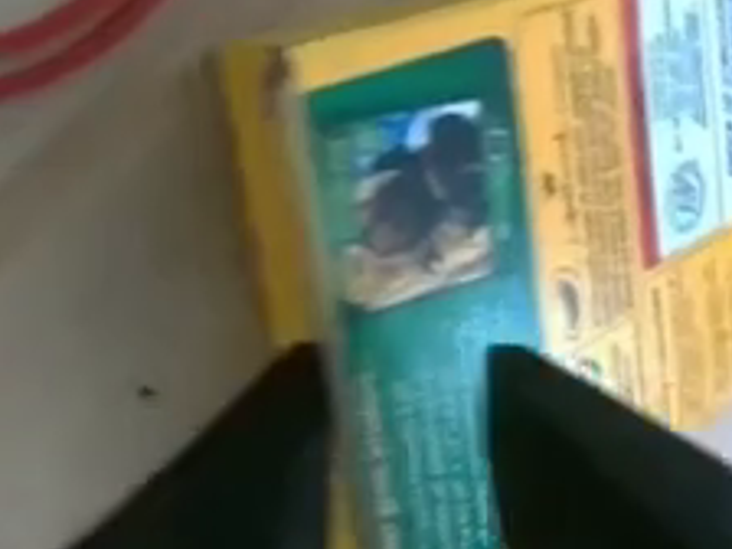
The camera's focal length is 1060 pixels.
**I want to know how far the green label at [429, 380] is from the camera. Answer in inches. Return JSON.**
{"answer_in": 4.6}

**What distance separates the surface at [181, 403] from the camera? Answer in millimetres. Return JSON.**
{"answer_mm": 111}

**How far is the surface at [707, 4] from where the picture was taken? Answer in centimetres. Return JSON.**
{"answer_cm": 13.9}

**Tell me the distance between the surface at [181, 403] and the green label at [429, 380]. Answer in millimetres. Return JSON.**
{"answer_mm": 27}

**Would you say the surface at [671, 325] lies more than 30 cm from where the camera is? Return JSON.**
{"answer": false}

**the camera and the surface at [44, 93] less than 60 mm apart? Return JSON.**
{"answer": false}

